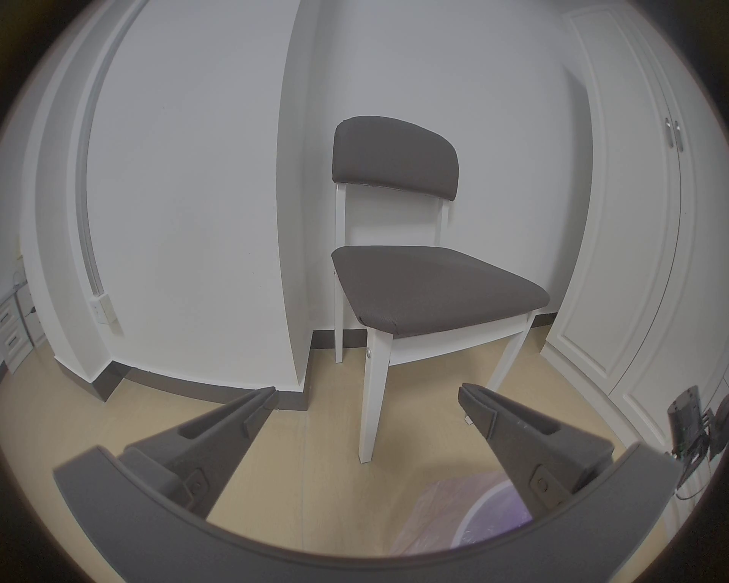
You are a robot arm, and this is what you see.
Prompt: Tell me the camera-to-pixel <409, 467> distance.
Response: Around 37.4cm.

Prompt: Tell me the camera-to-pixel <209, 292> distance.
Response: Around 34.1cm.

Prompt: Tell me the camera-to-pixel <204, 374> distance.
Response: Around 42.3cm.

